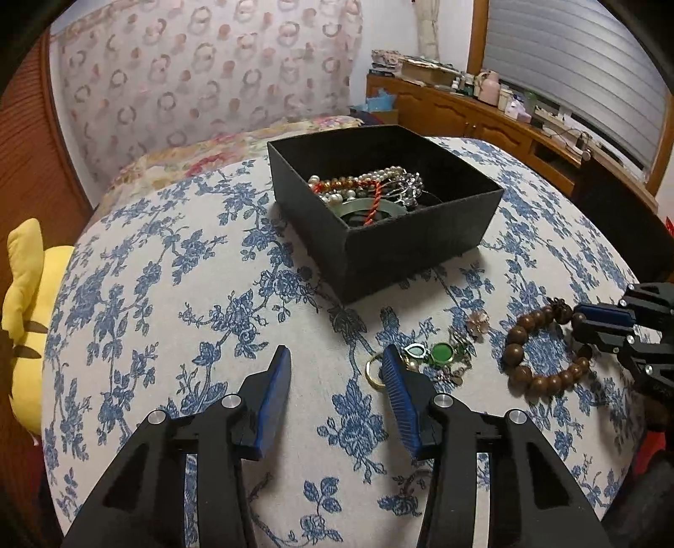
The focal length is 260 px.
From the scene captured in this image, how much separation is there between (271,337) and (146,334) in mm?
88

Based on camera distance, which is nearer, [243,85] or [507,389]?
[507,389]

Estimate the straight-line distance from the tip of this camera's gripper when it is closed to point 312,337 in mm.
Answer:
17

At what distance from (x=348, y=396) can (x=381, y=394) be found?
0.055 feet

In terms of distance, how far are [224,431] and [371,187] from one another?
7.61 inches

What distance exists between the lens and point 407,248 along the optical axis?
136mm

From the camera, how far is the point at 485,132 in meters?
1.063

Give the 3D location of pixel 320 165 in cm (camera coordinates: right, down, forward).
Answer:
(-1.4, -10.4, 20.5)

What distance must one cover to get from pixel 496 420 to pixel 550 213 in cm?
31.6

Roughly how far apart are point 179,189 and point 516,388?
351 mm

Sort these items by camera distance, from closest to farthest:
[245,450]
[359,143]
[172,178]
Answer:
1. [245,450]
2. [359,143]
3. [172,178]

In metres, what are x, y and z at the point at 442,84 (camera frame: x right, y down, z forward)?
(0.708, -1.350, 1.234)

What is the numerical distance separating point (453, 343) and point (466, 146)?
36.0 cm

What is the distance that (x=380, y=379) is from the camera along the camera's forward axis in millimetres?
125

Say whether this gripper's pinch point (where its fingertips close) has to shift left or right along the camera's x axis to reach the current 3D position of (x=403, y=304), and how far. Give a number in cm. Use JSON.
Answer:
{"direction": "right", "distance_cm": 4.1}

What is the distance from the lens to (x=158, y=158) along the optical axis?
918mm

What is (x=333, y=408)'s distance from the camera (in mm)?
116

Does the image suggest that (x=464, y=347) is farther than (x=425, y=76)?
No

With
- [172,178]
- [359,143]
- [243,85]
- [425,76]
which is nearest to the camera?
[359,143]

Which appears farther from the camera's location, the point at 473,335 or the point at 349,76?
the point at 349,76

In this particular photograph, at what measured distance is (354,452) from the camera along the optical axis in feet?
0.335

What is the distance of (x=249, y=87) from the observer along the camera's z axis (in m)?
1.389

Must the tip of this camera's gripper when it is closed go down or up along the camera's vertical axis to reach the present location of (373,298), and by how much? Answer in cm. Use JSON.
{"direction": "up", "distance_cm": 2.8}

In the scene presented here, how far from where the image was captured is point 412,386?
0.088m

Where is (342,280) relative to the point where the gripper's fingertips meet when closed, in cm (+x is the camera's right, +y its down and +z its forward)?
(0.3, -3.8, 0.4)

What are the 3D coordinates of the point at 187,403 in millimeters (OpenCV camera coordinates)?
(-79, 62, 111)

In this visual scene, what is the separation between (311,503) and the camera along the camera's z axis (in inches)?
3.38
